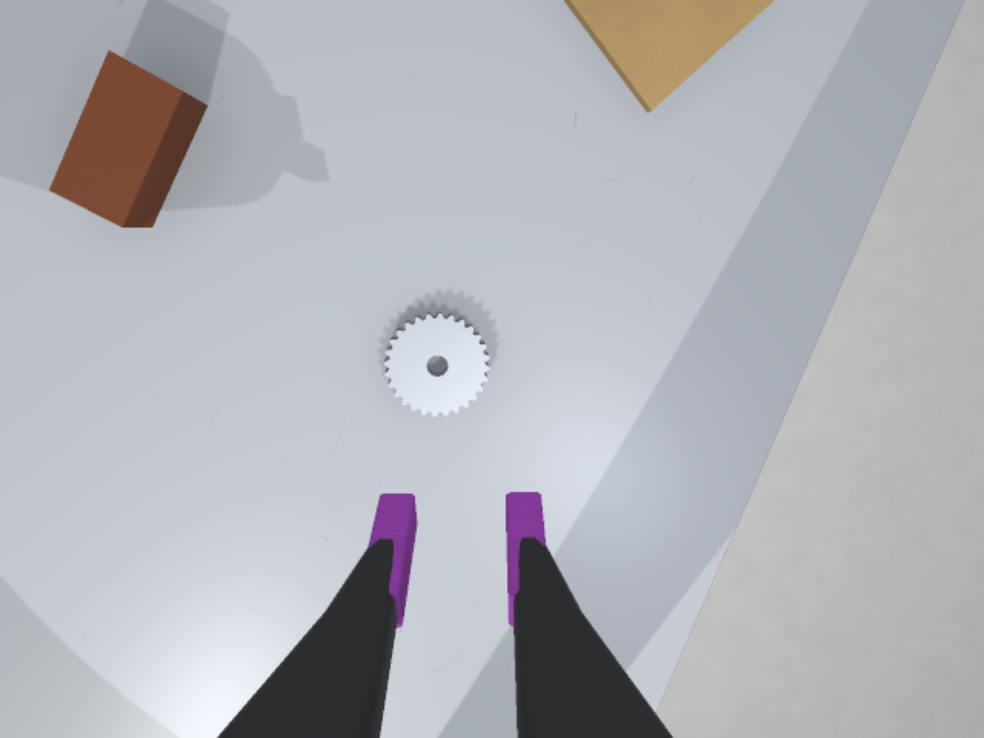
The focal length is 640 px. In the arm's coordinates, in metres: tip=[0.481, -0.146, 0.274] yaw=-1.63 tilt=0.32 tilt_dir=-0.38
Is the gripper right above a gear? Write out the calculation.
Gear: at (426, 346)
Going straight down, the gripper lands at: (441, 363)
Gap right in the image ≈ -0.008 m
Gap up in the image ≈ 0.012 m
Image right, in the arm's axes = (cos(yaw), sin(yaw)) = (cos(-1.63), sin(-1.63)) = (-0.059, -0.998)
Image up, in the arm's axes = (-sin(yaw), cos(yaw)) = (0.998, -0.059)
Move = gap right × image right + gap up × image up = -0.008 × (-0.059, -0.998) + 0.012 × (0.998, -0.059) = (0.012, 0.007) m
Target = tip + move = (0.481, -0.146) + (0.012, 0.007) = (0.493, -0.139) m
Distance to move = √(0.012² + 0.007²) = 0.014 m
Lined up (within 0.02 m)? 0.014 < 0.02, so yes
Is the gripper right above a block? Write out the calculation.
Block: at (128, 145)
Going straight down, the gripper lands at: (441, 363)
Gap right in the image ≈ -0.139 m
Gap up in the image ≈ 0.112 m
Image right, in the arm's axes = (cos(yaw), sin(yaw)) = (cos(-1.63), sin(-1.63)) = (-0.059, -0.998)
Image up, in the arm's axes = (-sin(yaw), cos(yaw)) = (0.998, -0.059)
Move = gap right × image right + gap up × image up = -0.139 × (-0.059, -0.998) + 0.112 × (0.998, -0.059) = (0.120, 0.132) m
Target = tip + move = (0.481, -0.146) + (0.120, 0.132) = (0.601, -0.014) m
Distance to move = √(0.120² + 0.132²) = 0.178 m
Lined up (within 0.02 m)? 0.178 ≥ 0.02, so no
